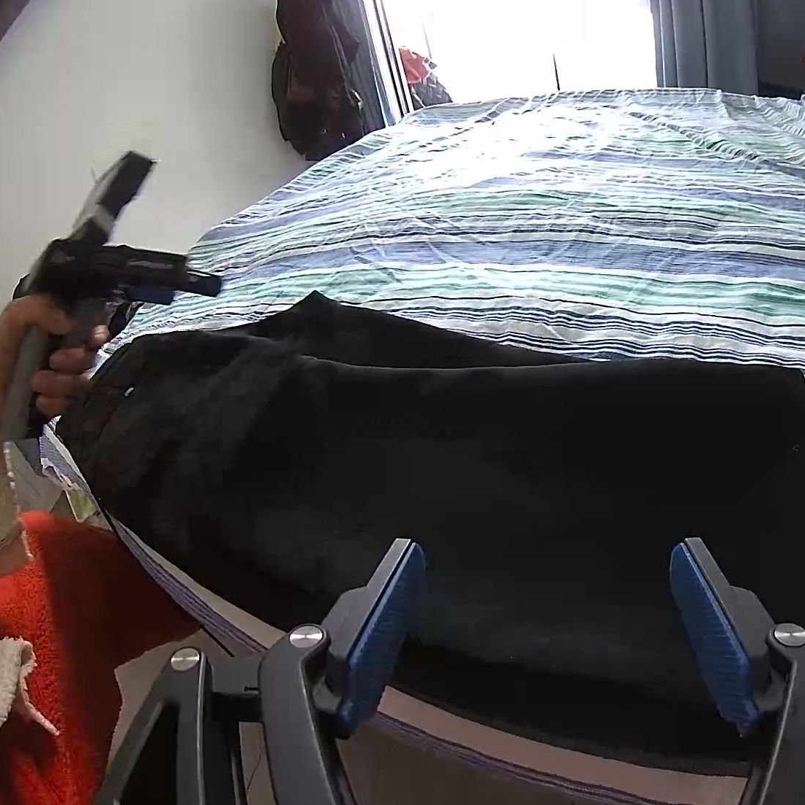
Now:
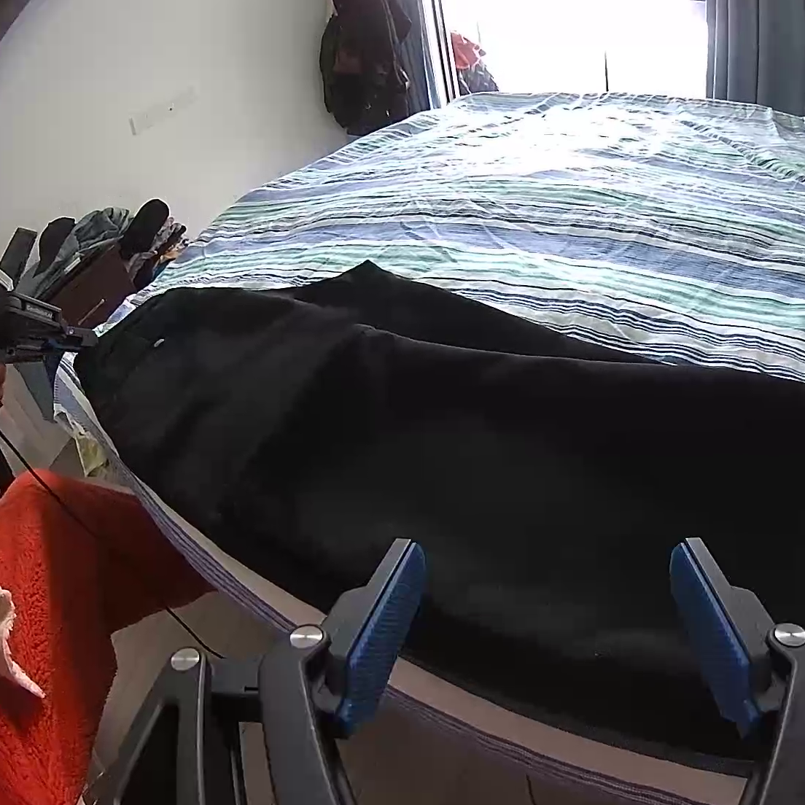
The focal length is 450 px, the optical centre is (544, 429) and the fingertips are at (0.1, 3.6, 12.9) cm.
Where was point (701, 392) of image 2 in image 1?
[636, 385]
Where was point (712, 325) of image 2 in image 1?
[649, 315]
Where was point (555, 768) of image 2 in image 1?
[523, 775]
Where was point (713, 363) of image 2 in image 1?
[648, 354]
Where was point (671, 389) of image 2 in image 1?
[606, 386]
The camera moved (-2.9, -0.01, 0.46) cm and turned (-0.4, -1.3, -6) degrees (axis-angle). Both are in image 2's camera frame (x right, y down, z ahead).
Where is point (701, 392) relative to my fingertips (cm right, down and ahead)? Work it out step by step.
Same point in image 1: (636, 385)
Lens distortion: too large to triangulate
Depth by eye: about 19.2 cm
Right of the camera: about 7.0 cm
Down from the camera: about -1.7 cm
From the fingertips = (right, down, depth) - fingertips = (7.0, -1.7, 19.2) - (0.1, 3.6, 12.9) = (6.9, -5.3, 6.3) cm
Between the fingers? no
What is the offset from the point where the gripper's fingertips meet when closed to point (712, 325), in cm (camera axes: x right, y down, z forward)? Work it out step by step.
Same point in image 1: (649, 315)
Lens distortion: too large to triangulate
Depth by eye: about 29.1 cm
Right of the camera: about 11.6 cm
Down from the camera: about -7.3 cm
From the fingertips = (right, down, depth) - fingertips = (11.6, -7.3, 29.1) - (0.1, 3.6, 12.9) = (11.5, -10.9, 16.2) cm
Between the fingers? no
